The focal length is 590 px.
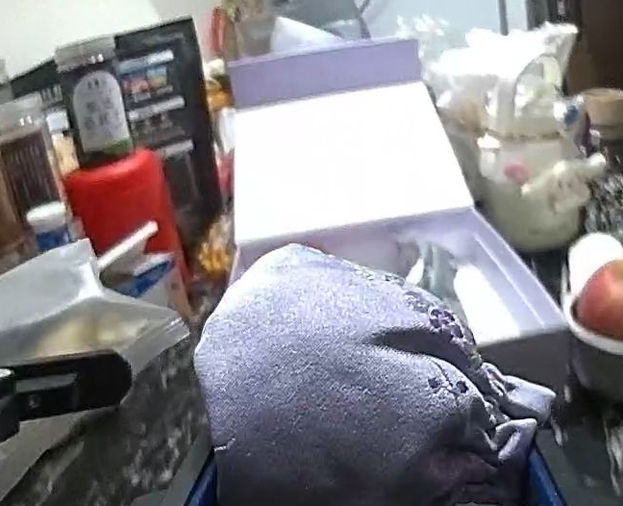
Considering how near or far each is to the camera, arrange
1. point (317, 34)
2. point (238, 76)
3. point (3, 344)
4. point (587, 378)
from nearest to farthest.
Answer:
point (3, 344), point (587, 378), point (238, 76), point (317, 34)

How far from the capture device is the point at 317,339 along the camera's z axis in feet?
0.318

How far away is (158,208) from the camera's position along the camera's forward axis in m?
0.546

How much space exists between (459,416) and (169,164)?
1.881 feet

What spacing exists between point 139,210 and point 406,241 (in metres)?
0.243

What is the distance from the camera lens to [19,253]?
0.439 metres

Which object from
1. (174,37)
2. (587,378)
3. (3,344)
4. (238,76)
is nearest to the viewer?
(3,344)

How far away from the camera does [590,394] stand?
1.146 feet

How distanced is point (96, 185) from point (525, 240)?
39.9cm

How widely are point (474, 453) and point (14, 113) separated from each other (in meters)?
0.467

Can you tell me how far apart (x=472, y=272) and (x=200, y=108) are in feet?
1.106

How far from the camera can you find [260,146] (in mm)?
630

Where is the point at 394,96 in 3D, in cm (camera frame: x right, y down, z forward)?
(9.3, -18.0, 66.0)

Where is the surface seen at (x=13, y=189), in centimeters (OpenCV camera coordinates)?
(-25.1, -5.5, 45.3)

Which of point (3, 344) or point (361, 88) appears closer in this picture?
point (3, 344)

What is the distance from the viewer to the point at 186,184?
0.638 metres

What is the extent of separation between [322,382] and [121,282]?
1.346 feet

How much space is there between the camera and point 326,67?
666 mm

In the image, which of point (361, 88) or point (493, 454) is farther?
point (361, 88)

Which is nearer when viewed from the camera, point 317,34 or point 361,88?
point 361,88

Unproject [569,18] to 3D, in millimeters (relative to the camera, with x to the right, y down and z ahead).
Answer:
(1666, -1581, 3444)

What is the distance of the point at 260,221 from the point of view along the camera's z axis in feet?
1.820

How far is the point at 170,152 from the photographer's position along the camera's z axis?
0.624 metres
